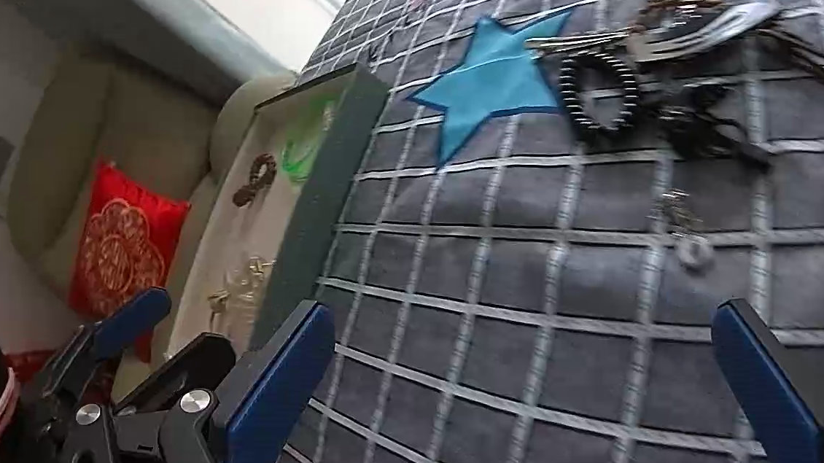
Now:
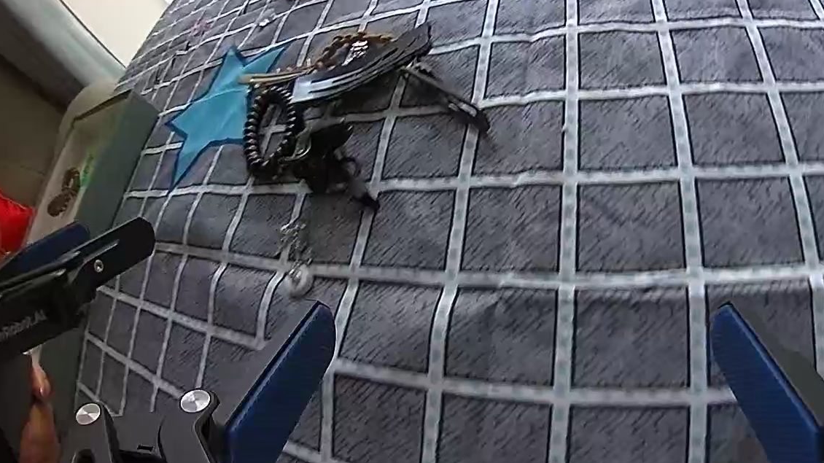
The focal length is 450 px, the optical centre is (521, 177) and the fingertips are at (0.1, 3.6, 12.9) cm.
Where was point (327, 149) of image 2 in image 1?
[702, 109]
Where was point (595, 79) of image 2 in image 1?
out of view
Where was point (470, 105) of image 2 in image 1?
out of view
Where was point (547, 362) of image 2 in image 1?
out of view
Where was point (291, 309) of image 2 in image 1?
[696, 285]
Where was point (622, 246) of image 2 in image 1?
out of view
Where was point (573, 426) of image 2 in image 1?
out of view
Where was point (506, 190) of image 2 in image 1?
out of view
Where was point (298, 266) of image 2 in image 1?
[689, 236]
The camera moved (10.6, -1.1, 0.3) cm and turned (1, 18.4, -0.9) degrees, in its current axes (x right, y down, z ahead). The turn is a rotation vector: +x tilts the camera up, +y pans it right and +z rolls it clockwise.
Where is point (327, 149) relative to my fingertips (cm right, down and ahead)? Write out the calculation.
Same point in image 1: (702, 109)
Lens distortion: too large to triangulate
Depth by eye ≈ 19.2 cm
Right of the camera ≈ -8.9 cm
Down from the camera ≈ -1.3 cm
From the fingertips = (right, down, depth) - fingertips = (-8.9, -1.3, 19.2) - (0.1, 3.6, 12.9) = (-9.0, -4.9, 6.3) cm
Is that point where the fingertips would close? no
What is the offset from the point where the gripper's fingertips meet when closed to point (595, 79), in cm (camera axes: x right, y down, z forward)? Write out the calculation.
Same point in image 1: out of view, so can't triangulate
Depth by eye ≈ 18.9 cm
Right of the camera ≈ 3.2 cm
Down from the camera ≈ -4.3 cm
From the fingertips = (right, down, depth) - fingertips = (3.2, -4.3, 18.9) - (0.1, 3.6, 12.9) = (3.1, -7.9, 6.0) cm
Is that point where the fingertips would close? no
